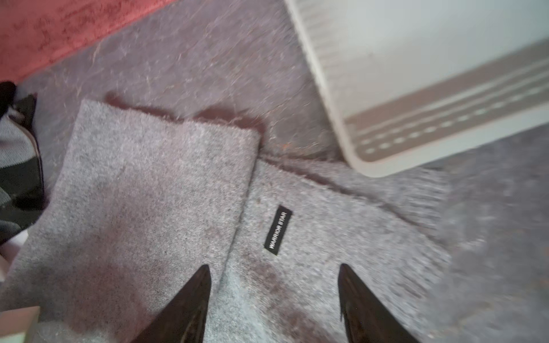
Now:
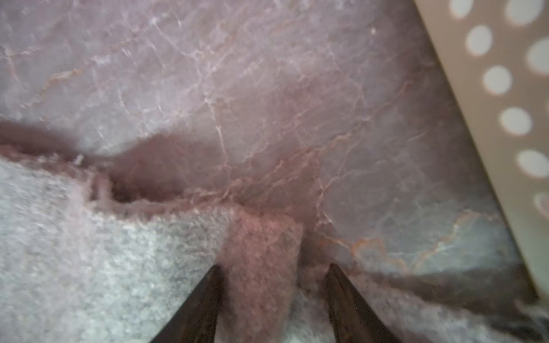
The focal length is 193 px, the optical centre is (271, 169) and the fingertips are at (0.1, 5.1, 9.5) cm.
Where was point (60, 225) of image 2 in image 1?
[173, 138]
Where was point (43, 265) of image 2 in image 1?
[167, 152]
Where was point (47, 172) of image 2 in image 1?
[166, 121]
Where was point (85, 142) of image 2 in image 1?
[178, 113]
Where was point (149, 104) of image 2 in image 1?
[207, 96]
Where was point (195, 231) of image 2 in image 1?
[217, 132]
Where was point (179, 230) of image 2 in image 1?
[211, 130]
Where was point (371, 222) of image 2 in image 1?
[290, 136]
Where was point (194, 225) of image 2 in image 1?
[217, 130]
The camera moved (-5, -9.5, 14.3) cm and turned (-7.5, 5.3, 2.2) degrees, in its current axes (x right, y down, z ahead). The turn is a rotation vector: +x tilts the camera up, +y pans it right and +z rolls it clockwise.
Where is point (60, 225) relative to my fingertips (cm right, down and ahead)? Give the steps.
In image 1: (173, 138)
Lens distortion: small, but non-square pixels can throw off triangulation
Depth ≈ 11.3 cm
Right of the camera ≈ -12.4 cm
Down from the camera ≈ 3.1 cm
From the fingertips = (right, down, depth) - fingertips = (-12.4, 3.1, 11.3) - (0.1, 5.1, 9.5) = (-12.5, -2.0, 1.8) cm
Is that point where the fingertips would close? no
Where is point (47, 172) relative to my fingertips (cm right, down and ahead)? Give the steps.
In image 1: (166, 121)
Lens distortion: small
Corrected for the turn = (166, 121) rotated by (7.5, -5.3, -2.2) degrees = (134, 94)
Disparity in x = 134 - 47 = 87 px
Pixels from centre = 134 - 271 = -137 px
Depth = (focal length · move right - pixels from centre · move ahead) / disparity = (193 · (-5) - (-137) · 14.3) / 87 = (-965 - (-1959.1)) / 87 = 994.1 / 87 = 11.4 cm
Right of the camera = (x - centre x) · depth / focal length = (47 - 271) · 11.4 / 193 = -13.2 cm
Down from the camera = (y - centre y) · depth / focal length = (172 - 169) · 11.4 / 193 = 0.2 cm
From the fingertips = (right, down, depth) - fingertips = (-13.2, 0.2, 11.4) - (0.1, 5.1, 9.5) = (-13.3, -4.9, 1.9) cm
Is that point where the fingertips would close? no
